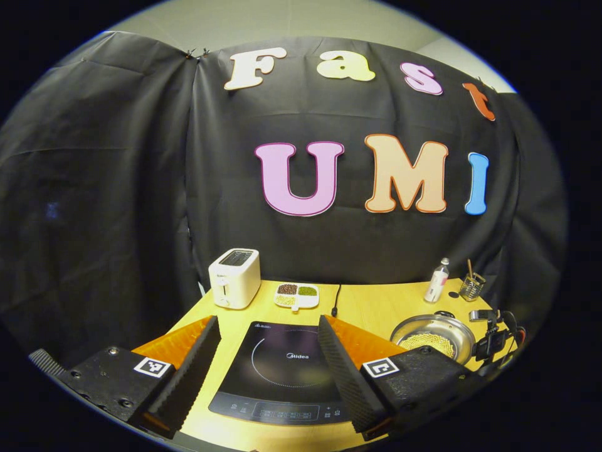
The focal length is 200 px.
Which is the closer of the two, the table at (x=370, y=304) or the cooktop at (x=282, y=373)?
cooktop
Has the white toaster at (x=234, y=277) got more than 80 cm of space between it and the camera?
No
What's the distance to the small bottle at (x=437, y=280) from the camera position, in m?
0.542
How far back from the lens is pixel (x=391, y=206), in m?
0.651
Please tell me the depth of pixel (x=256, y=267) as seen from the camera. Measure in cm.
71.0
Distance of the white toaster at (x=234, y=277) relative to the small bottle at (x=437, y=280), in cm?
67.3
